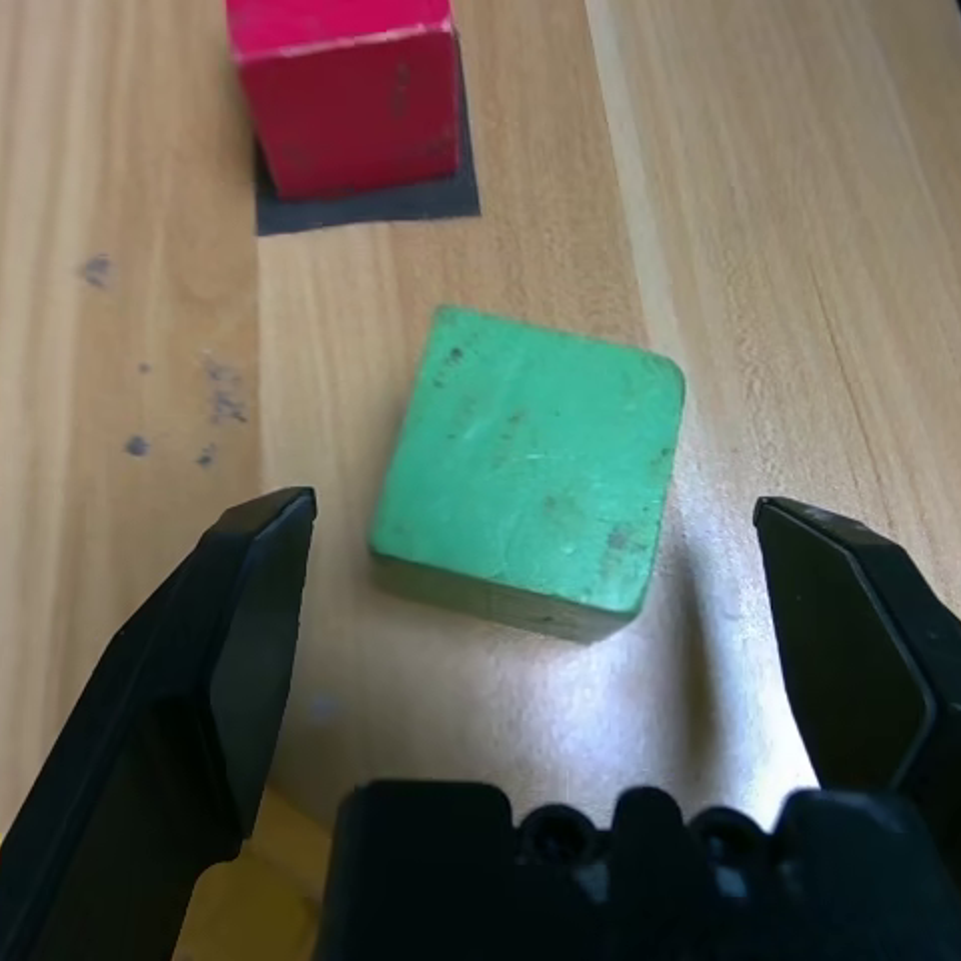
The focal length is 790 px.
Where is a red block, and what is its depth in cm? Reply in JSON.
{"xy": [351, 81], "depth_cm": 14.8}
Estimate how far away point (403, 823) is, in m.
0.063
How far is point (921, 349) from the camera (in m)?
0.161
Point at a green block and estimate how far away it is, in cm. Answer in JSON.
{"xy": [519, 509], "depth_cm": 11.2}
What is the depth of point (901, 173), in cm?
17.6
